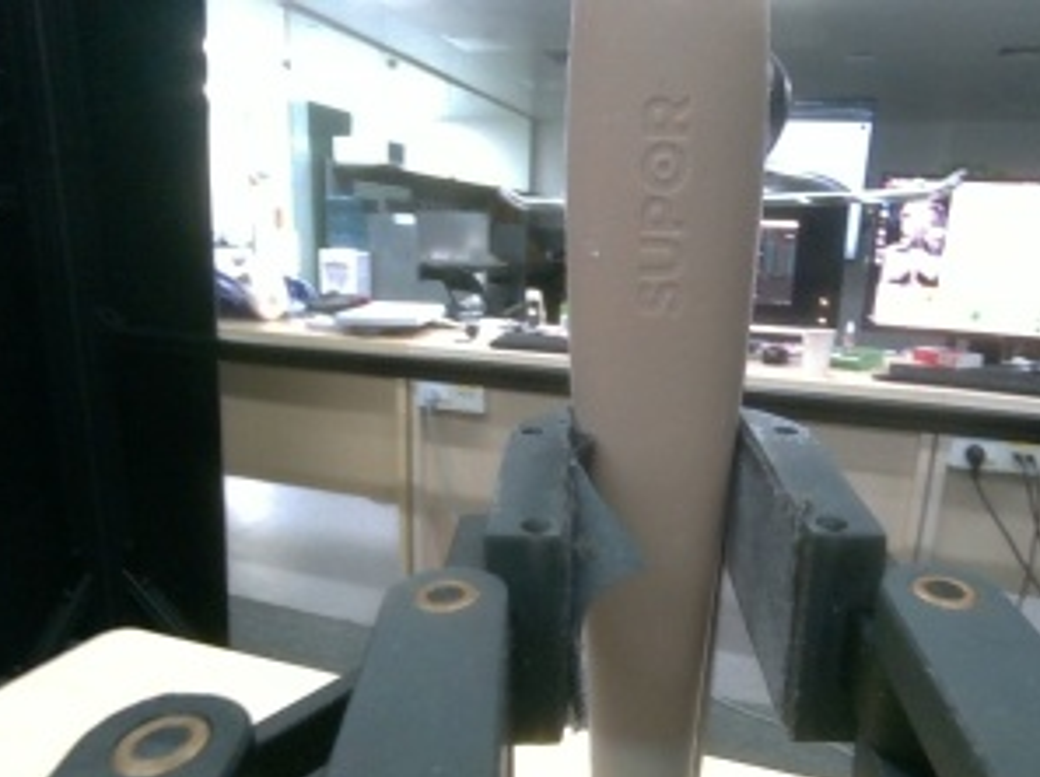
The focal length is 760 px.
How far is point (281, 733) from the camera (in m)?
0.063
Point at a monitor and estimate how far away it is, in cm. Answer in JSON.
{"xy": [1010, 260], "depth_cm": 165.4}
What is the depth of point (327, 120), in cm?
347.0
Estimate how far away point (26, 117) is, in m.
1.220
